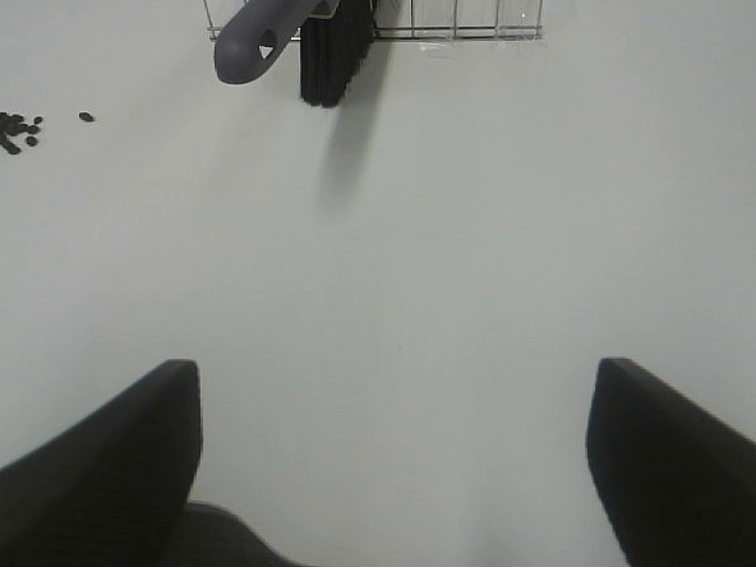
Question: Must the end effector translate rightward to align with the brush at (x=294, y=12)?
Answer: No.

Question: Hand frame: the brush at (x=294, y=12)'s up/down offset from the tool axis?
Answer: Looks like 6.2 centimeters up.

